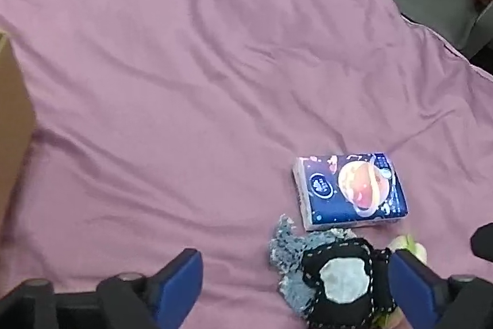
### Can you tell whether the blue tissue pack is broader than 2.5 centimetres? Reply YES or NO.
YES.

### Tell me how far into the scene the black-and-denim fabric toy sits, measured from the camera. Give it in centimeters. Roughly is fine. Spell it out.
Twenty-three centimetres.

